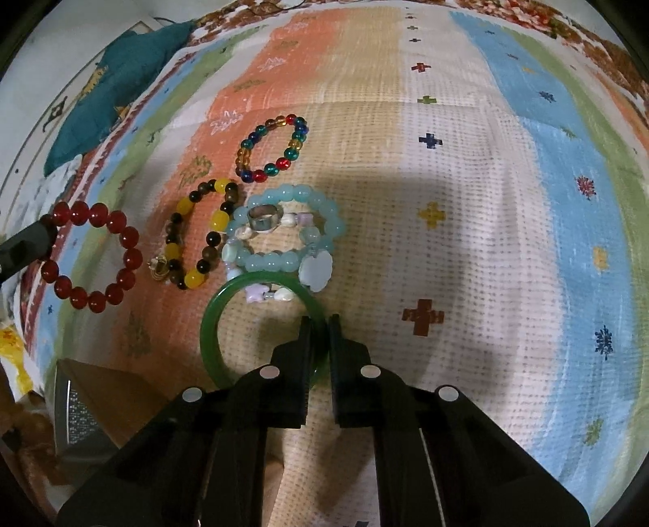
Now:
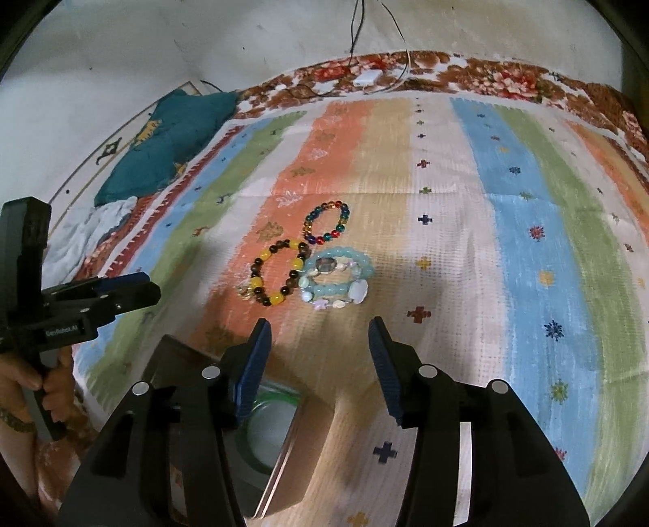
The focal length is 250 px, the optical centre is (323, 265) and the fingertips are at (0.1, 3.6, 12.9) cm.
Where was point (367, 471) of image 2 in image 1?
out of view
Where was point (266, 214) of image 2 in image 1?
[196, 146]
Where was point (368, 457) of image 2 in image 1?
out of view
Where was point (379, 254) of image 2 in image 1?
[354, 196]
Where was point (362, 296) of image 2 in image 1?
[325, 278]
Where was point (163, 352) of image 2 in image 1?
[66, 381]
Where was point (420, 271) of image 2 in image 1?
[425, 229]
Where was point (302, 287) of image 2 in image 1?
[227, 261]
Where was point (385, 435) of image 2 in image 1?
[358, 513]
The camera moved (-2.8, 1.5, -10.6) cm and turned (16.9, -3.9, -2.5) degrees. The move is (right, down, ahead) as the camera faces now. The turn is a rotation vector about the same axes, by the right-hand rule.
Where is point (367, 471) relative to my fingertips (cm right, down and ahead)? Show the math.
Same point in image 1: out of view, so can't triangulate
Depth by eye ~ 13.1 cm
Right of the camera ~ 3.1 cm
Down from the camera ~ 14.7 cm
Offset = (right, down, depth) - fingertips = (3.1, 14.7, 13.1) - (0.1, 3.6, 12.9) = (3.0, 11.1, 0.2) cm
Between the fingers? no
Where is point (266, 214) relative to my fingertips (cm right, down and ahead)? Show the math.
Same point in image 1: (196, 146)
Lens distortion: too large to triangulate
Depth by eye ~ 34.8 cm
Right of the camera ~ -8.3 cm
Down from the camera ~ -7.3 cm
Offset = (right, down, depth) - fingertips = (-8.3, -7.3, 34.8) - (0.1, 3.6, 12.9) = (-8.4, -10.9, 21.9) cm
Between the fingers? no
